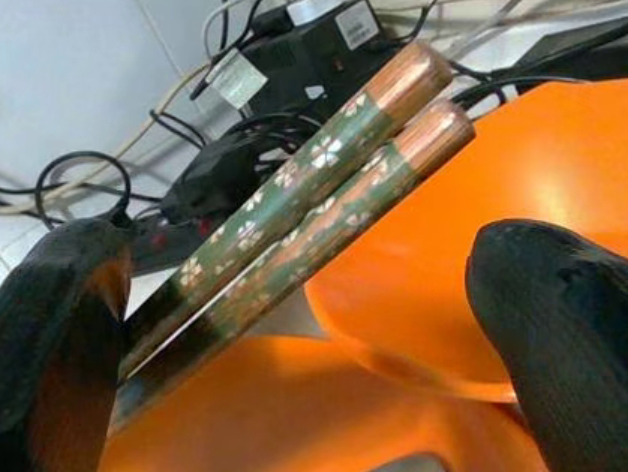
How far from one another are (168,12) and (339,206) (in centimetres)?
65.9

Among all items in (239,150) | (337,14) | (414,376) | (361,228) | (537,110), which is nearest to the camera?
(361,228)

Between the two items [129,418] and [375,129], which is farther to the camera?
[129,418]

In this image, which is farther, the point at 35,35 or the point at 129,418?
the point at 35,35

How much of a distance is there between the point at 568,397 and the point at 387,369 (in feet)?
0.381

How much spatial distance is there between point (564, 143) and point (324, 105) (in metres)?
0.281

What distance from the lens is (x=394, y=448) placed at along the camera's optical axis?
0.217m

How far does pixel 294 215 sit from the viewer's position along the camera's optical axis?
88 mm

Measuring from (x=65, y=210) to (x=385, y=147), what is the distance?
2.062ft

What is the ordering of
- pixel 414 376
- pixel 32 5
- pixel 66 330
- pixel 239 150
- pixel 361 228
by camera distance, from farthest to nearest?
1. pixel 32 5
2. pixel 239 150
3. pixel 414 376
4. pixel 361 228
5. pixel 66 330

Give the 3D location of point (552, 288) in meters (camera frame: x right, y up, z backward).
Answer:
(0.030, -0.007, -0.080)

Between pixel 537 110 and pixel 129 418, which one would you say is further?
pixel 537 110

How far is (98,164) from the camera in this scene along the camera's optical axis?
0.646 metres

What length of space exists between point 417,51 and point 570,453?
54mm

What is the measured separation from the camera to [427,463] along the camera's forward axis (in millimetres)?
204

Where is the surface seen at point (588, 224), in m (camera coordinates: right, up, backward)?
(0.121, 0.006, -0.278)

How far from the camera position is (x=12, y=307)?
0.220 feet

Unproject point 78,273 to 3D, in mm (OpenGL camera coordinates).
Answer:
(-31, -5, -76)

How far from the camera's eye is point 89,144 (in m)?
0.649

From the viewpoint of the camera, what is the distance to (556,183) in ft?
0.941

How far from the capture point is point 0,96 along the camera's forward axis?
1.932ft

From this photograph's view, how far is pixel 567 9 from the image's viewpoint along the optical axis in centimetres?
43.5
